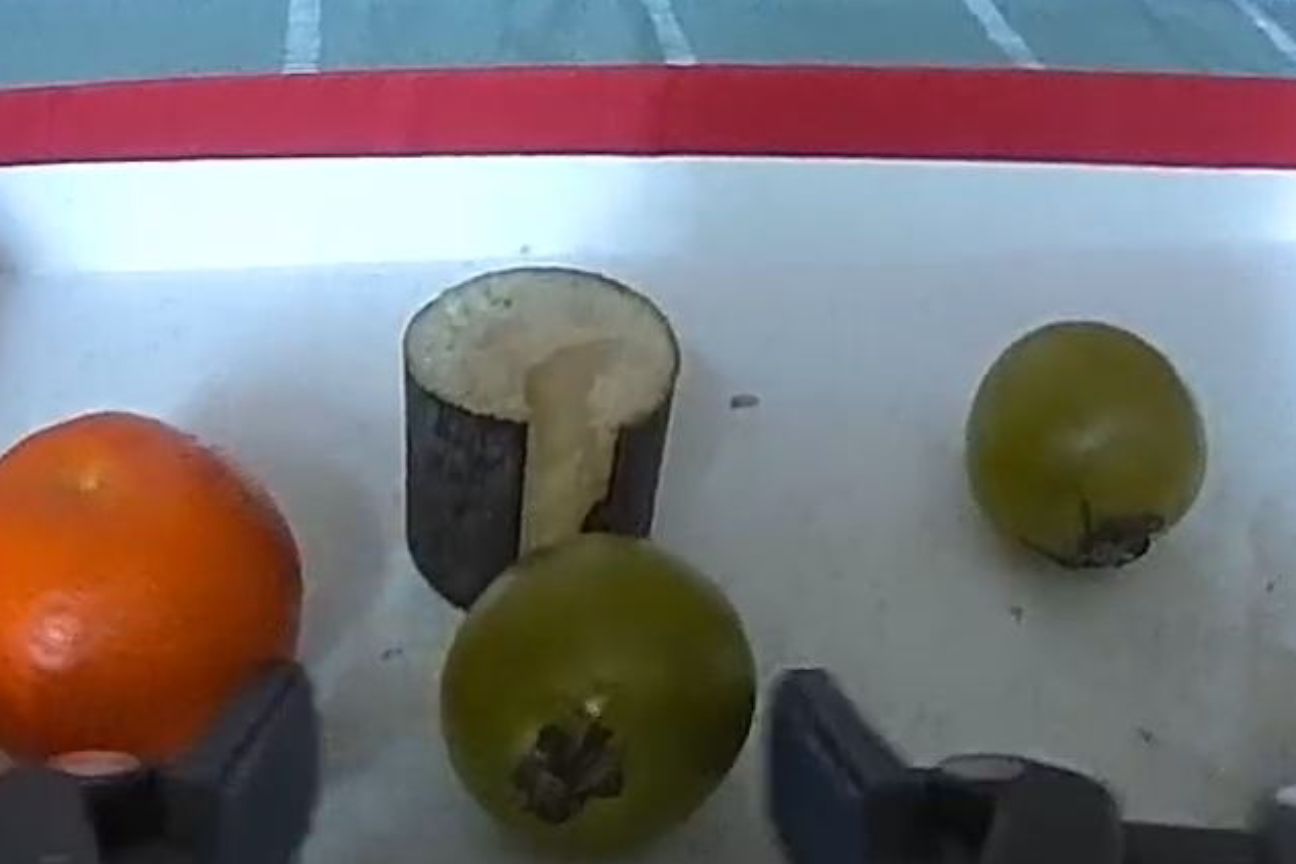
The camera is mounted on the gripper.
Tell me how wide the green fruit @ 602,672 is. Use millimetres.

About 31 millimetres

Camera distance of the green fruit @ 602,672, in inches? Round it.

About 5 inches

